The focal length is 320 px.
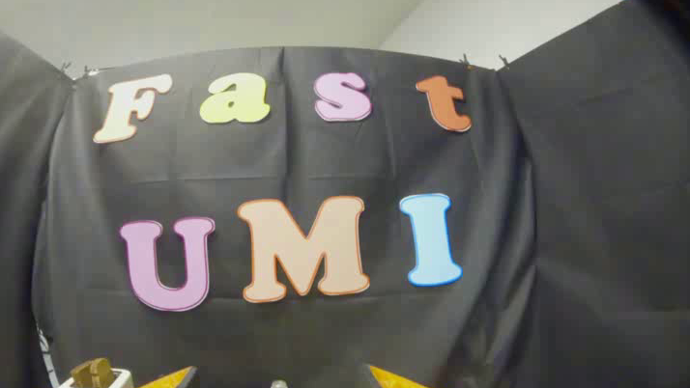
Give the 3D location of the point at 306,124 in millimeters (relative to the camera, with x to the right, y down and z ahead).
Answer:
(-116, -267, 1018)

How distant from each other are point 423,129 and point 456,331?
757 mm

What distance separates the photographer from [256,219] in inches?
34.67

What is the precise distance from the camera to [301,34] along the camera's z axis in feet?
7.030

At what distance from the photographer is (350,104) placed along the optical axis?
107.5cm

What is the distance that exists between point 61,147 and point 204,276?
2.801ft

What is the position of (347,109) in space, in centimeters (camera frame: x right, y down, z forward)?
(1.9, -33.6, 106.6)

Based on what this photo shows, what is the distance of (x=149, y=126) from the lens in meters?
0.941

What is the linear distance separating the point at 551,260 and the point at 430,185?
50.4cm

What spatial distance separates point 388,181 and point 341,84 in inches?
17.86

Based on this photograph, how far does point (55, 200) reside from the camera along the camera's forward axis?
77.8cm

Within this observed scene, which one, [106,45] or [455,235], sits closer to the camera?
[455,235]

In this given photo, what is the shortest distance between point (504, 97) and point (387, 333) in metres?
1.148

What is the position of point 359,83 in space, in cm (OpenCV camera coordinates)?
(7.2, -47.2, 111.4)

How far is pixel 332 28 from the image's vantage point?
2.156 m

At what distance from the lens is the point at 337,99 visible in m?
1.075

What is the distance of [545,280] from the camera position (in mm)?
864

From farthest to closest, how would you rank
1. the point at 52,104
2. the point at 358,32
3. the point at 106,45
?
the point at 358,32, the point at 106,45, the point at 52,104

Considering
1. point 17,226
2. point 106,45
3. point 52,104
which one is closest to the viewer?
point 17,226

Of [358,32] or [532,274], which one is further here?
[358,32]

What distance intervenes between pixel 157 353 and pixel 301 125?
3.079ft

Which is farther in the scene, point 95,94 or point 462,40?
point 462,40

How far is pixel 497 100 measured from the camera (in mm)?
1162
